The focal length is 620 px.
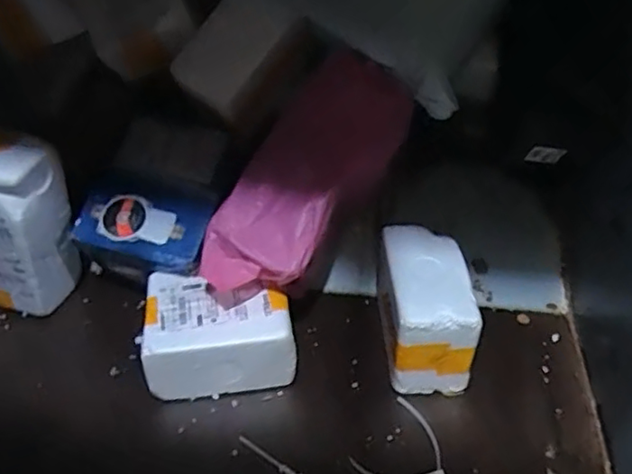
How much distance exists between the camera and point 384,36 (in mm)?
922

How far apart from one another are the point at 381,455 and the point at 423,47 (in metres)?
0.47

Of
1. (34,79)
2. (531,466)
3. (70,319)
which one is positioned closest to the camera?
(531,466)

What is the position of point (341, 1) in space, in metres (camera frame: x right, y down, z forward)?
(0.032, -0.300, 0.785)

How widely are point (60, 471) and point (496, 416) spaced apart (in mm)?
489

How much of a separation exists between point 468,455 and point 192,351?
1.063 ft

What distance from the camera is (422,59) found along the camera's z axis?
0.73 meters

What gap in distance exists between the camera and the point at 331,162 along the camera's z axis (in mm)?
744

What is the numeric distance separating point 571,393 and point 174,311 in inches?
19.04

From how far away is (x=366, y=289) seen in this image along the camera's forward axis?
34.34 inches

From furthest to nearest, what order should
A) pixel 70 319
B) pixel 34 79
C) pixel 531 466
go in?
pixel 70 319
pixel 34 79
pixel 531 466

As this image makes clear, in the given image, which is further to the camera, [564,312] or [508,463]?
[564,312]

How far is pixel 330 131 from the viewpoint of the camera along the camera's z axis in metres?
0.74

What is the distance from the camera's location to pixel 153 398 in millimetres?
722

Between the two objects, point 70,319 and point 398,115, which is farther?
point 70,319

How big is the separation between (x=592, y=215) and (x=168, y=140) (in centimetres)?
55.5

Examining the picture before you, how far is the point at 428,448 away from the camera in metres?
0.68

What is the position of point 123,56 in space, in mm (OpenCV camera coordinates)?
(-257, -241, 837)

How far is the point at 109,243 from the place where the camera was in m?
0.77

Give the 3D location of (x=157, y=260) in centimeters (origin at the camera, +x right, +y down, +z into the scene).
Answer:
(-19.1, 2.9, 75.6)

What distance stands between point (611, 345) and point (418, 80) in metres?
0.40

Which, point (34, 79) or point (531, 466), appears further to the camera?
point (34, 79)

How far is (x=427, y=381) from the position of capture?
0.72m
